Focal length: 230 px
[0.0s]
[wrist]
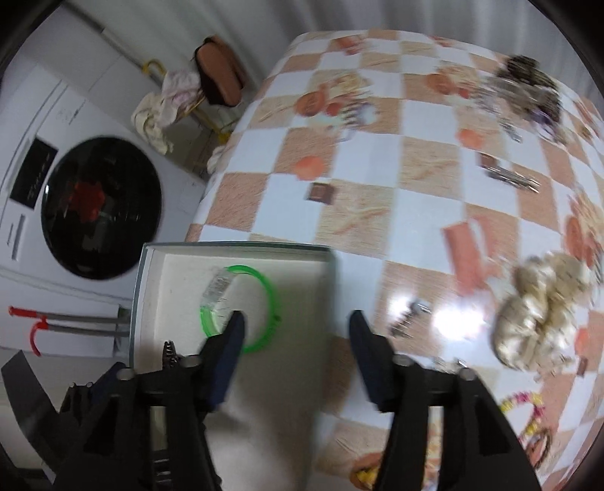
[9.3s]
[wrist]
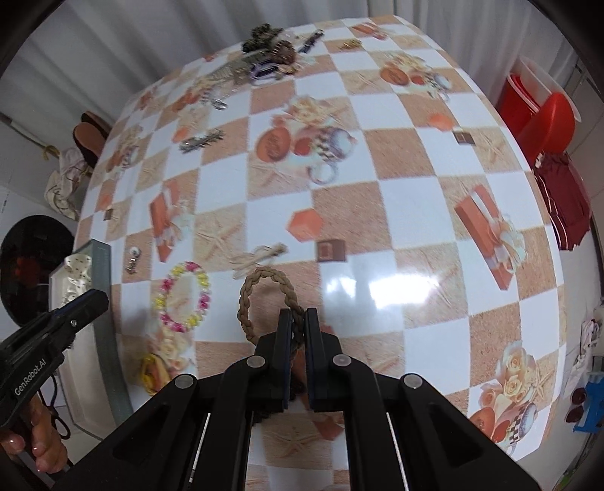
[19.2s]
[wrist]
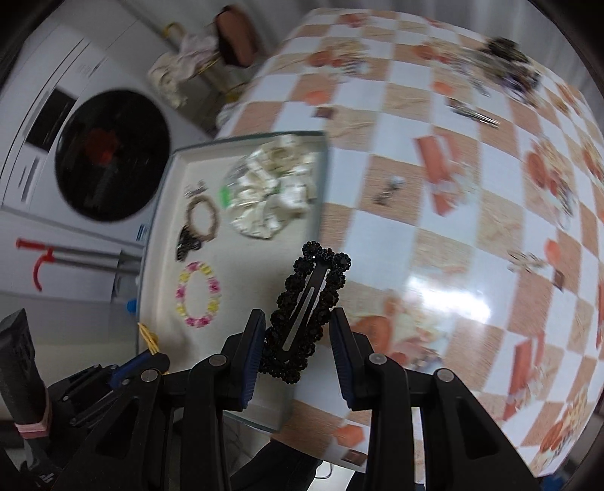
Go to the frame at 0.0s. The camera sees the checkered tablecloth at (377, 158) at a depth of 0.196 metres.
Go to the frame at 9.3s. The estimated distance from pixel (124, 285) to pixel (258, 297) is 0.194 metres.
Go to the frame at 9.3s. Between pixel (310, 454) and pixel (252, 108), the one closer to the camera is pixel (310, 454).
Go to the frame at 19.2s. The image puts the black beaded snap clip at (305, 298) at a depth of 0.116 metres.
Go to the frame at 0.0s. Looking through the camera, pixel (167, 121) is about 0.525 metres away.
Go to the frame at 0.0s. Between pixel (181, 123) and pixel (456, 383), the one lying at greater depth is pixel (181, 123).
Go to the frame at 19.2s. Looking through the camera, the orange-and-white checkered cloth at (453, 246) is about 0.182 metres away.
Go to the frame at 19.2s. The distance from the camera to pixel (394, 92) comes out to 0.220 metres.
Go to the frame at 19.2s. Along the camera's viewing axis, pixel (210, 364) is 0.073 metres out.
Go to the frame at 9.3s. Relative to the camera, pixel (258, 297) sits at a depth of 0.197 metres.
